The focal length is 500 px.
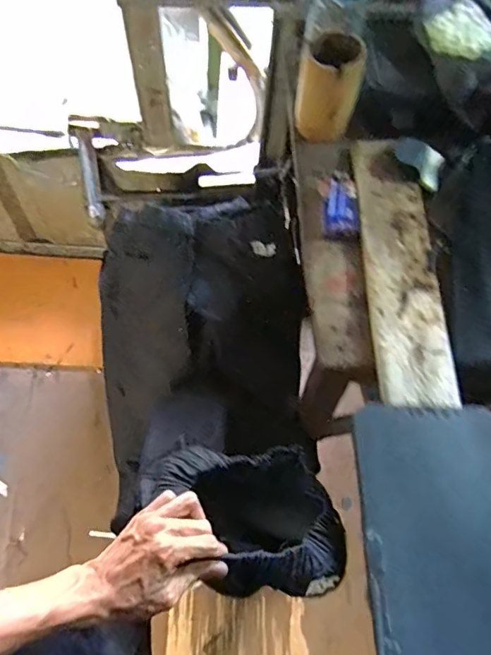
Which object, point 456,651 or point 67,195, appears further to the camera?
point 67,195

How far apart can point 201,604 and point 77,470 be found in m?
0.51

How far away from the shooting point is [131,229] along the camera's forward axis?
3.425 ft

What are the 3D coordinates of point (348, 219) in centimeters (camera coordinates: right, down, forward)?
(15.2, -15.9, 73.2)

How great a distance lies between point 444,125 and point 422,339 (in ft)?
1.17

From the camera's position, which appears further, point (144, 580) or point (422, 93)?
point (422, 93)

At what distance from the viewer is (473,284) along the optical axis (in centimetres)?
71.0

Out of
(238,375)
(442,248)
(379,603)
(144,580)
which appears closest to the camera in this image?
(144,580)

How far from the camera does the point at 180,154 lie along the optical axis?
127.9 cm

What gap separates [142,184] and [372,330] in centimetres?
89.2

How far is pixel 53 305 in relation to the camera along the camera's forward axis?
1.55 metres

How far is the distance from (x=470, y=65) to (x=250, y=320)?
54.0 centimetres

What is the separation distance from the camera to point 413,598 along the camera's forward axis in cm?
54.3

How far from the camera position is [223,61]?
3.730 feet

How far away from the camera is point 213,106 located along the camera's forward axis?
4.041 feet

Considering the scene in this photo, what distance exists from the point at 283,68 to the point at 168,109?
1.075ft

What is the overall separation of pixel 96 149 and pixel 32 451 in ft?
2.83

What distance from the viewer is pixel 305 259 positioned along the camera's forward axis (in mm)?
737

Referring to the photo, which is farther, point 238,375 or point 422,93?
point 238,375

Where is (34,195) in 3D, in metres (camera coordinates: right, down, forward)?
(-0.594, -0.373, 1.399)

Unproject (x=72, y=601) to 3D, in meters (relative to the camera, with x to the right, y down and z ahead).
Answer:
(-0.154, 0.243, 0.439)

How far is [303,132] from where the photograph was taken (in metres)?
0.79

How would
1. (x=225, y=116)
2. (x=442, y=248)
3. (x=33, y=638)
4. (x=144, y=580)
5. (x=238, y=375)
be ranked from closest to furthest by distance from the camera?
(x=33, y=638)
(x=144, y=580)
(x=442, y=248)
(x=238, y=375)
(x=225, y=116)
